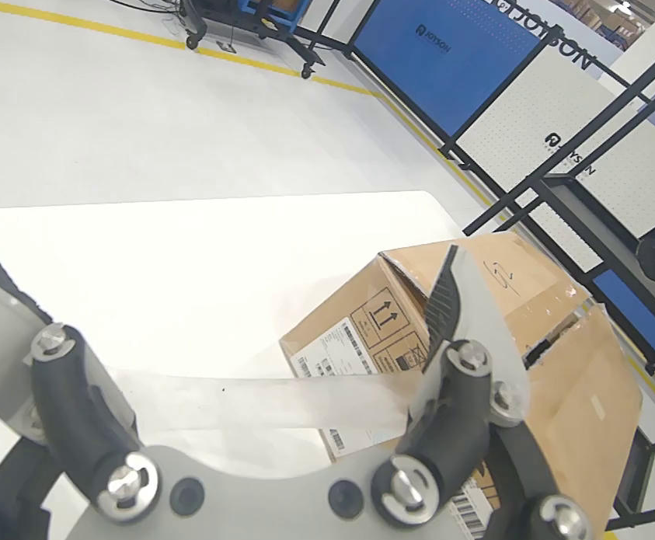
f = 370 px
In this photo, of point (x=247, y=120) and point (x=625, y=296), the one closer to the camera is point (x=247, y=120).
The distance from the camera to point (x=172, y=346) comes out to 0.34 meters.
The distance from the camera to point (x=610, y=290) comes out to 2.86 meters.
Point (x=625, y=296) and point (x=610, y=290) sit about 0.09 meters from each other.
Looking through the camera, point (x=26, y=35) is about 1.35 meters away.
The distance from the camera to point (x=157, y=57) is 1.80 meters.
Looking through the camera, point (x=642, y=447) is about 1.19 meters away.
